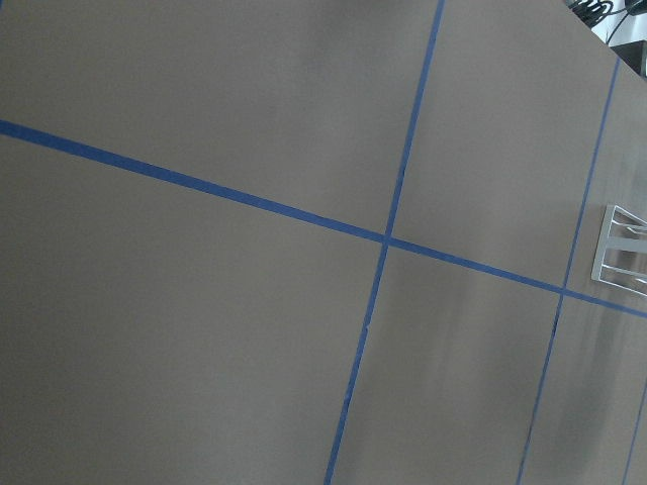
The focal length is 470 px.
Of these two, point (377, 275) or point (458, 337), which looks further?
point (458, 337)

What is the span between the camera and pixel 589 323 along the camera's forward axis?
2.699 feet

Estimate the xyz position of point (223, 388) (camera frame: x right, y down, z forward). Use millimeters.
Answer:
(-97, 138, 453)

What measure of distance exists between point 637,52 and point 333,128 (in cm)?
75.8

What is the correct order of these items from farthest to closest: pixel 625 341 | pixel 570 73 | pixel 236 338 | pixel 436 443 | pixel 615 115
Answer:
1. pixel 625 341
2. pixel 615 115
3. pixel 570 73
4. pixel 436 443
5. pixel 236 338

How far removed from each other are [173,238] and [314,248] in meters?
0.147

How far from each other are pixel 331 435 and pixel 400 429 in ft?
0.361

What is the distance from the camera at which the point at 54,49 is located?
0.346 meters

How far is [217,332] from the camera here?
1.456 feet

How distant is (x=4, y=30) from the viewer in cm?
32.9

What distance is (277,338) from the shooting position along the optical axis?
1.574ft

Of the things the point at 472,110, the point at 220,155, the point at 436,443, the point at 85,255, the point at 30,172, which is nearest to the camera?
the point at 30,172

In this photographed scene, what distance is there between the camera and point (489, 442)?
0.700m

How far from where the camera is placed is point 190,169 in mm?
412

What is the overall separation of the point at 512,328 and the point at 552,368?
14.6 cm

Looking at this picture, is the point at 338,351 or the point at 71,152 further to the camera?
the point at 338,351

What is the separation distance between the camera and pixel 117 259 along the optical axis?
0.388m

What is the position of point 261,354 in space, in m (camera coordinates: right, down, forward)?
(-0.063, 0.109, 0.471)

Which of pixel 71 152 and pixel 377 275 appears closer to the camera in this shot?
pixel 71 152

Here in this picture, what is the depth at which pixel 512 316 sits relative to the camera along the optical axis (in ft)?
2.278

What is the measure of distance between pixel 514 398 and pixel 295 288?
0.442 meters

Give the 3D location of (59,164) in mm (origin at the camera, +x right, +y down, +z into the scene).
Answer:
(-202, -62, 357)

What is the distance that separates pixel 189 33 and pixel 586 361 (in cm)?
82.0
